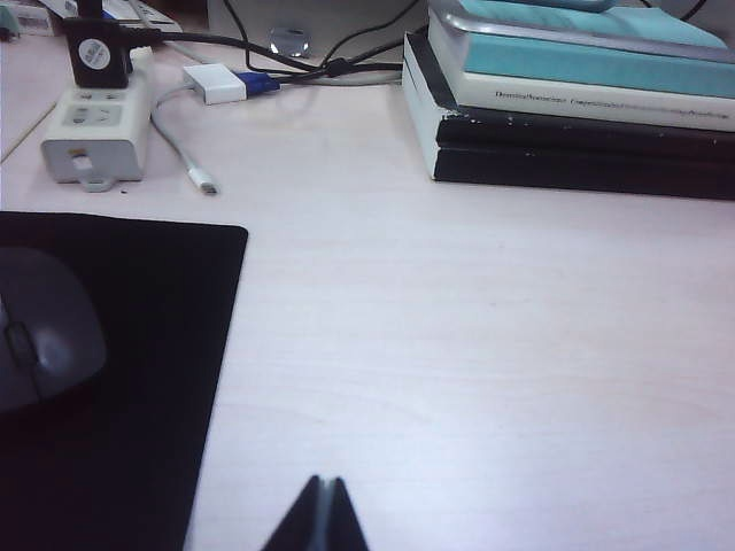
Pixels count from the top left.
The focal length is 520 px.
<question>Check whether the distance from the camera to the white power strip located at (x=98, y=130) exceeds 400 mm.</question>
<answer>no</answer>
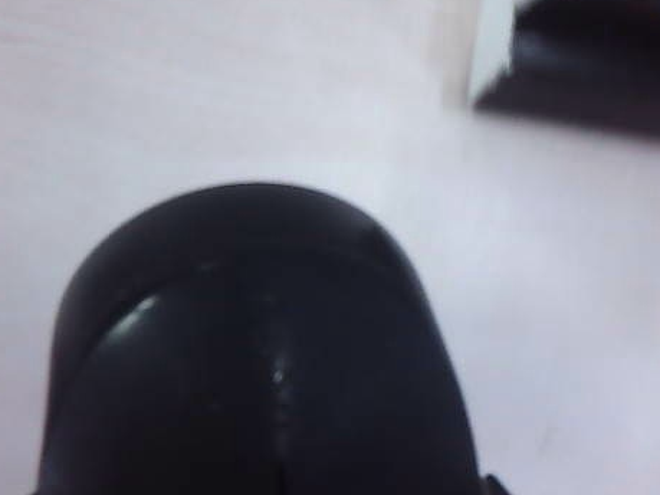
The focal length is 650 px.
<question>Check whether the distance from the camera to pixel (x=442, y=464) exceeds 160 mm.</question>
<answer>no</answer>
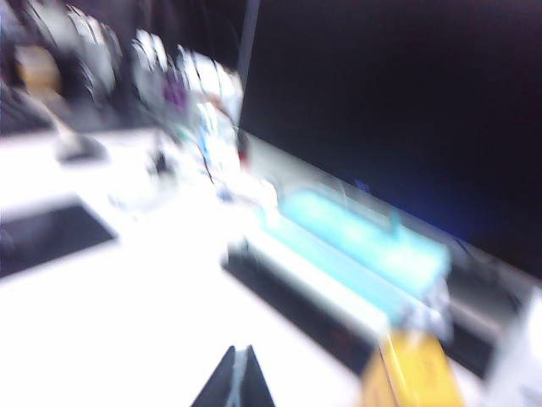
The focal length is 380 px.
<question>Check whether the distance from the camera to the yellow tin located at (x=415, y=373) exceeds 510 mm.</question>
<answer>no</answer>
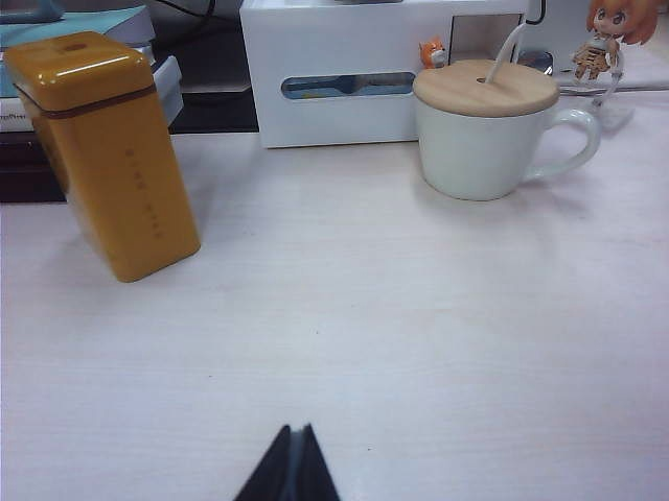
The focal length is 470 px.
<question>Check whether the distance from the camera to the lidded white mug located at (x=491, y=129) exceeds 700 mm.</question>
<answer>no</answer>
